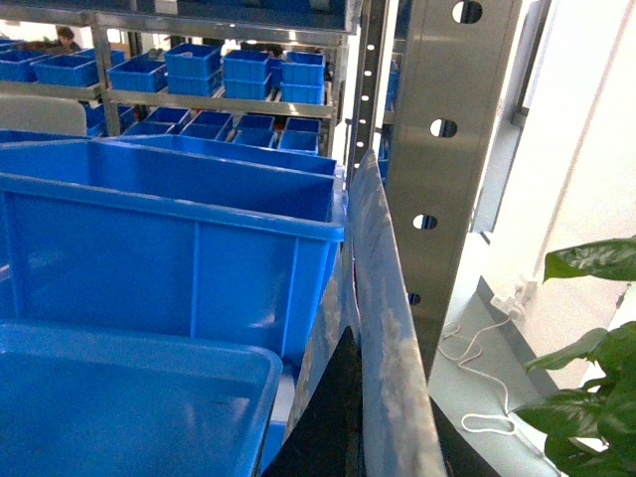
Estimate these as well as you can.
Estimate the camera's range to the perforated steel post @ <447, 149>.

Approx. 19.9 centimetres.

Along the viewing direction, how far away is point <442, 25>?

Approx. 17.8 centimetres.

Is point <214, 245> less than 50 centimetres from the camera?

Yes.

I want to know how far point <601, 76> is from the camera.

Approx. 117.9 centimetres.

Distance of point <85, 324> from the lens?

Approx. 43.1 centimetres.

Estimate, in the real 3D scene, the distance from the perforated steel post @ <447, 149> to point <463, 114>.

Approx. 1.8 centimetres.

